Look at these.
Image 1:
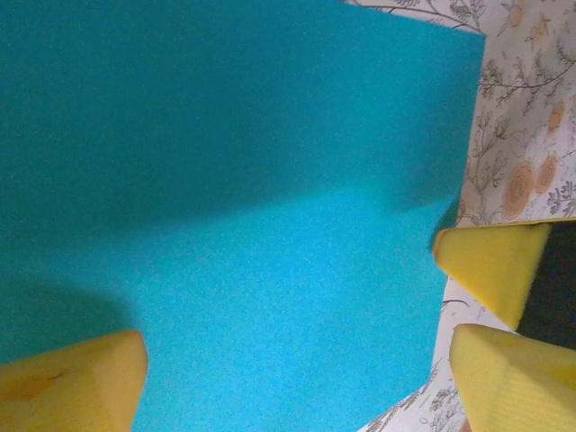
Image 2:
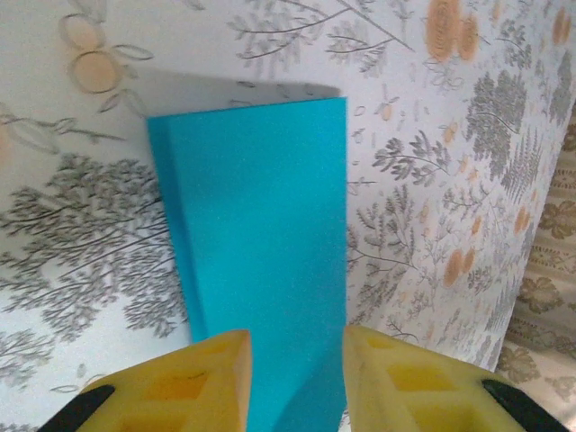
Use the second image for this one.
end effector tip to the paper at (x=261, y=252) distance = 5.6 cm
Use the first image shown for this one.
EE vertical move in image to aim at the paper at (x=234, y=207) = up
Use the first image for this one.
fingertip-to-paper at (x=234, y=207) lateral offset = 1.9 cm left
